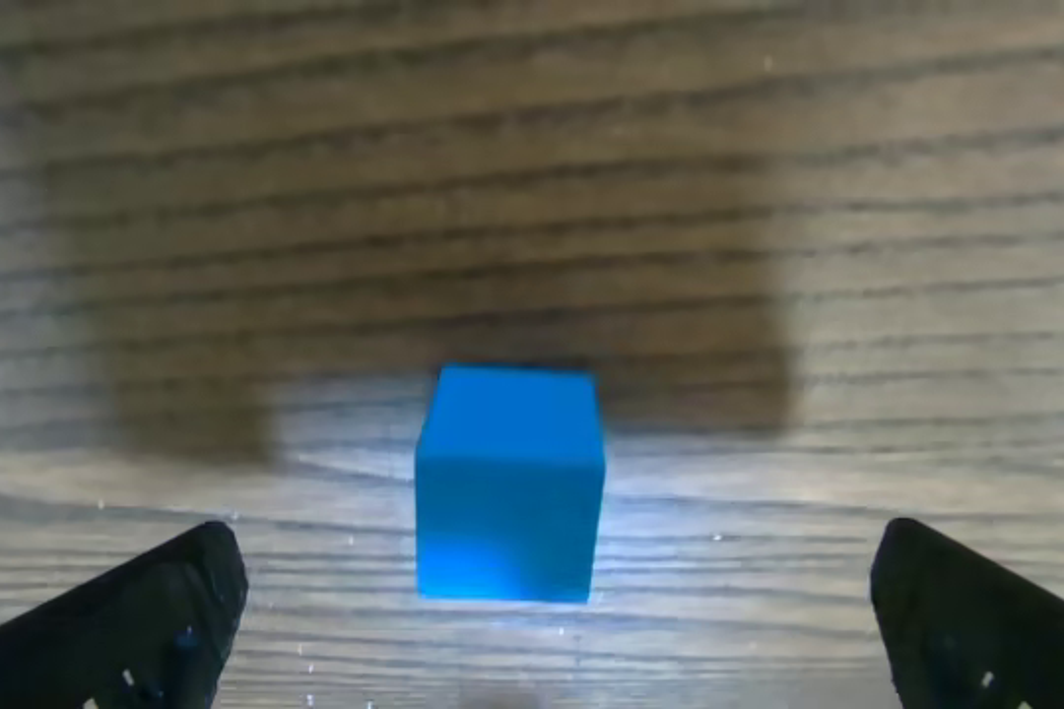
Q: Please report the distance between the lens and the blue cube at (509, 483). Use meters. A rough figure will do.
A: 0.09
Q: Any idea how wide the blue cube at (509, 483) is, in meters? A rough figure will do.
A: 0.03
